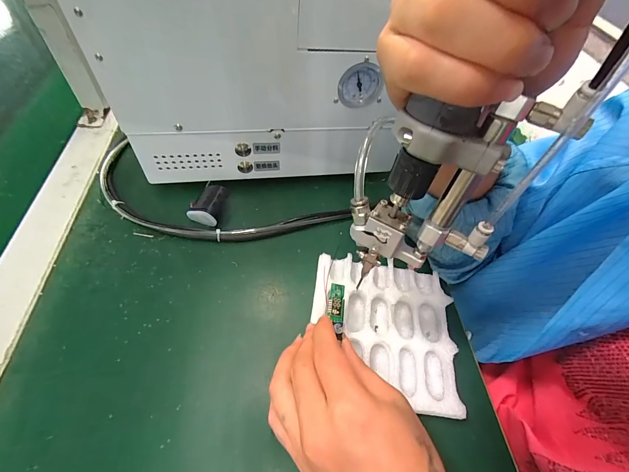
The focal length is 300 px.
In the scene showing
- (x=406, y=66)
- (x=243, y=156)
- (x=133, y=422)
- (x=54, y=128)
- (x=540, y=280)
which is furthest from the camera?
(x=54, y=128)

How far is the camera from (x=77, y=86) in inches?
16.01

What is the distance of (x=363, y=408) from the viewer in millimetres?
166

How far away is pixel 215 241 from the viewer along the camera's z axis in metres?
0.331

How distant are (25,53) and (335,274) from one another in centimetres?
66.2

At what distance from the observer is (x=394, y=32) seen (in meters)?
0.139

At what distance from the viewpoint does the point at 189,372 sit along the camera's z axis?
25.4cm

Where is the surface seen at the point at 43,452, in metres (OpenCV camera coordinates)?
(-0.191, 0.153, 0.215)

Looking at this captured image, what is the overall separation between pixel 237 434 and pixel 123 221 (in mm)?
248

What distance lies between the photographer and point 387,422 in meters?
0.166

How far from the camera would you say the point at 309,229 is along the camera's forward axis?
0.351m

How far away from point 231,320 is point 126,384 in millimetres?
93

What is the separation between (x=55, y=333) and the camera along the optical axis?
262 millimetres

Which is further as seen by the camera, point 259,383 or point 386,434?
point 259,383

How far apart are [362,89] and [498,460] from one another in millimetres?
344

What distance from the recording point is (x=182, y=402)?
0.241 meters

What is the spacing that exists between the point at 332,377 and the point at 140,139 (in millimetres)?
288

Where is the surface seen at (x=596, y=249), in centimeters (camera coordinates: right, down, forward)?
(19.9, 1.0, 21.5)

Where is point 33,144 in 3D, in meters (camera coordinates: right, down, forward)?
(-0.392, -0.128, 0.425)

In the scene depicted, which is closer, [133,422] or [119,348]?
[133,422]

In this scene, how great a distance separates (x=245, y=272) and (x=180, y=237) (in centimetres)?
8.4

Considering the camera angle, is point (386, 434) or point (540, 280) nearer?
point (386, 434)

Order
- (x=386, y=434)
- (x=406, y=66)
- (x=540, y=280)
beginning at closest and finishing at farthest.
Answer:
(x=406, y=66) → (x=386, y=434) → (x=540, y=280)
